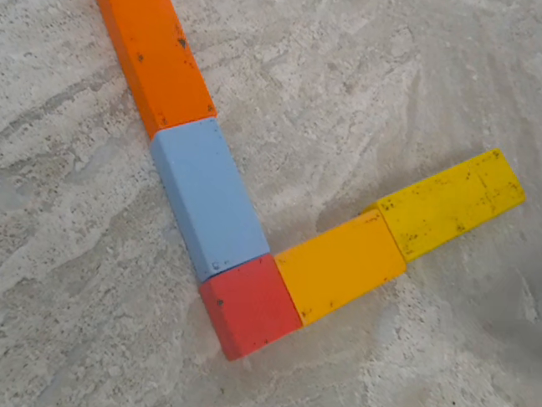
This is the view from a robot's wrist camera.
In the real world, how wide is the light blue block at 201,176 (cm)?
3.1

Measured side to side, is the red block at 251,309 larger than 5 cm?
No.

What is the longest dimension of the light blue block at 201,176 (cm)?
5.9

